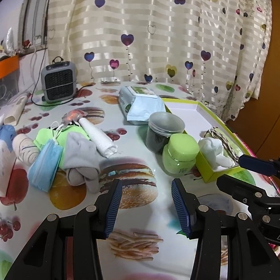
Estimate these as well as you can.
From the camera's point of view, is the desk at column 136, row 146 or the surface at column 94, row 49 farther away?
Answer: The surface at column 94, row 49.
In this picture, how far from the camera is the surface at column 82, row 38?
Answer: 43.6 cm.
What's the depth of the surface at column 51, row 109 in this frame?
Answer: 35.8 cm.
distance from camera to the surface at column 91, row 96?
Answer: 44.5 cm.
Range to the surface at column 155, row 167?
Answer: 24.1 cm.
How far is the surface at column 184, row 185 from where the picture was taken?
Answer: 21.9 cm.
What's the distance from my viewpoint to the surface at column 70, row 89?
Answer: 39.2 cm.
